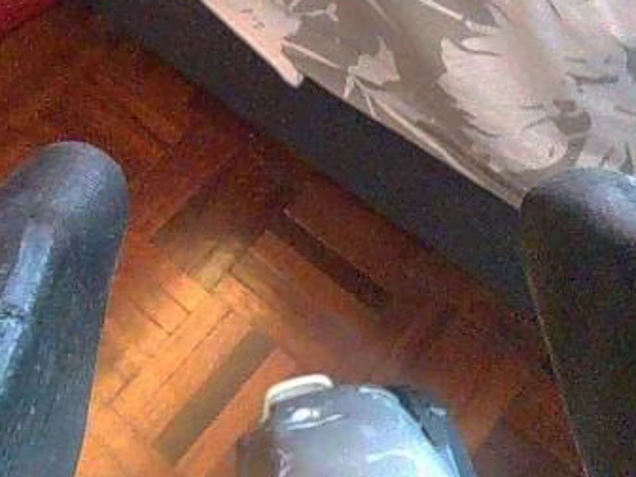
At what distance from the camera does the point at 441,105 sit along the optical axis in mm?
446

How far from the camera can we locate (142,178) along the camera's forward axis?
0.70 m

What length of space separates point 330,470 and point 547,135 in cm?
25.8

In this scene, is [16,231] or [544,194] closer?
[16,231]

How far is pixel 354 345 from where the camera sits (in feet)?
2.14

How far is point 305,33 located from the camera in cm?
50.7

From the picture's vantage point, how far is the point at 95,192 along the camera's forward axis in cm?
8.9

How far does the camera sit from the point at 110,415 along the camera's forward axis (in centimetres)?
62.9

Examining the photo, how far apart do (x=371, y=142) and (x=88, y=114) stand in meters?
0.32

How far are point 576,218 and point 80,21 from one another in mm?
766

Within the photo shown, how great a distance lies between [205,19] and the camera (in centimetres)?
57.0

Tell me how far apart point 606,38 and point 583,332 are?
0.984 feet

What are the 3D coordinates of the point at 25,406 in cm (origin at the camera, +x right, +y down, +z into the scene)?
(-2.4, 1.4, 6.3)

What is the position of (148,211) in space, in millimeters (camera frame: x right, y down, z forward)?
(-158, -26, 693)

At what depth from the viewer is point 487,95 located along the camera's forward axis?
420mm

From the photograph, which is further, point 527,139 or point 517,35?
point 527,139

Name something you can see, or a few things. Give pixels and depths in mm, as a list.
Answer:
- floor (171, 326): 657 mm

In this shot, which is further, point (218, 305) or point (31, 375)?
point (218, 305)
